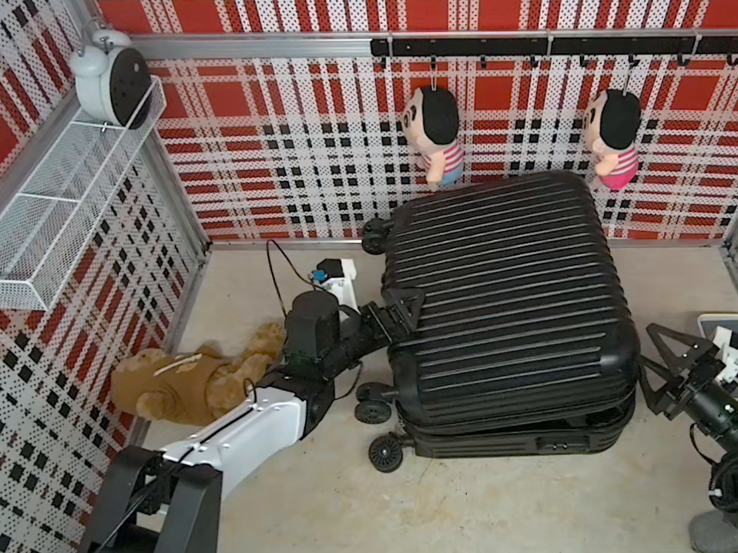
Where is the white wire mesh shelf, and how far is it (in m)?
(30, 254), 0.704 m
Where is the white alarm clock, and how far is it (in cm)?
(114, 82), 80.3 cm
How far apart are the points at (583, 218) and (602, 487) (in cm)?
42.9
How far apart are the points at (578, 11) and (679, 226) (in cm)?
55.9
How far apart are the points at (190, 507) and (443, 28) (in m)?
0.788
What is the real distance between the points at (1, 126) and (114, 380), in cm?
41.3
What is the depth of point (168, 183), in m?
1.111
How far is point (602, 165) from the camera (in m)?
1.004
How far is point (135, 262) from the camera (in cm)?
104.3
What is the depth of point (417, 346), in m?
0.795
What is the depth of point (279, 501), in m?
0.887
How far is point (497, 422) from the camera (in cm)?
78.5
